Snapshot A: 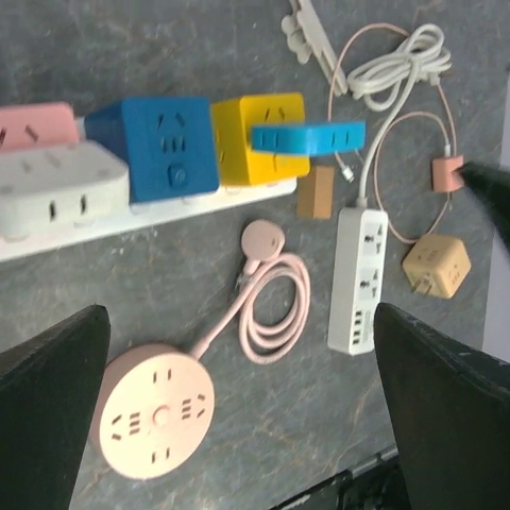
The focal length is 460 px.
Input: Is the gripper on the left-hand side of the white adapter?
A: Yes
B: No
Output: A: Yes
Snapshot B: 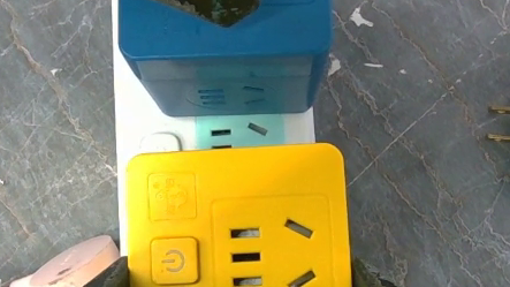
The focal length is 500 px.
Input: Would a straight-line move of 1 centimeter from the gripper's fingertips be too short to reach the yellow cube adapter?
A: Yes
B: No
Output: A: Yes
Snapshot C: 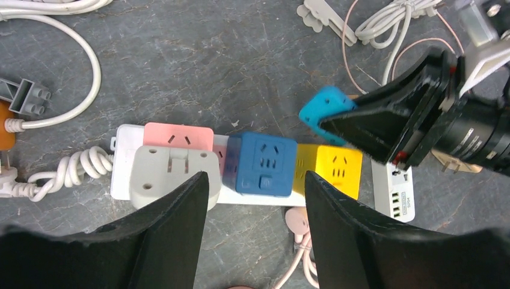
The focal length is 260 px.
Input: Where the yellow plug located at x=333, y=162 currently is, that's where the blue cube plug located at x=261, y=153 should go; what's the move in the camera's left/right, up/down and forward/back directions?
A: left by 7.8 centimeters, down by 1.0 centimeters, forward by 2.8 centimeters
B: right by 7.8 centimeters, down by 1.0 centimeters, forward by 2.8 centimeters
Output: B: right by 7.8 centimeters, down by 1.0 centimeters, forward by 2.8 centimeters
